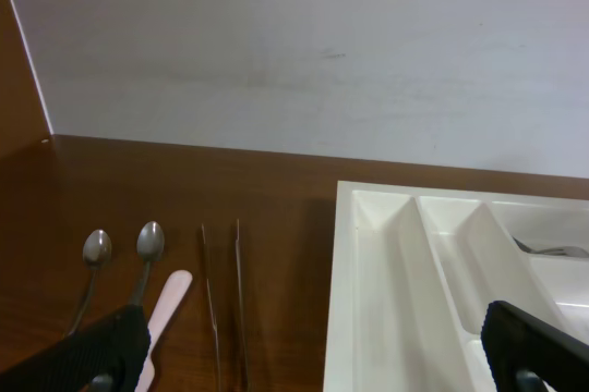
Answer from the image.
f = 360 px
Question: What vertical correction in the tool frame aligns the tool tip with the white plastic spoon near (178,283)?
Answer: In the end effector's frame, the vertical correction needed to align with the white plastic spoon near (178,283) is 14.8 cm down.

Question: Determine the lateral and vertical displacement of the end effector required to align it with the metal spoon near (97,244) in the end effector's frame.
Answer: Aligning the claw with the metal spoon near (97,244) in the gripper's frame takes 22.8 cm left and 13.1 cm down.

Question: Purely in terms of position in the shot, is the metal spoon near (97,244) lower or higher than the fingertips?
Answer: The metal spoon near (97,244) is higher in the shot.

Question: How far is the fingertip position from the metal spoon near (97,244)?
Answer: About 35.0 cm from the metal spoon near (97,244).

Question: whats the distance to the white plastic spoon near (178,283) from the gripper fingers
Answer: The fingertips are 27.7 cm from the white plastic spoon near (178,283).

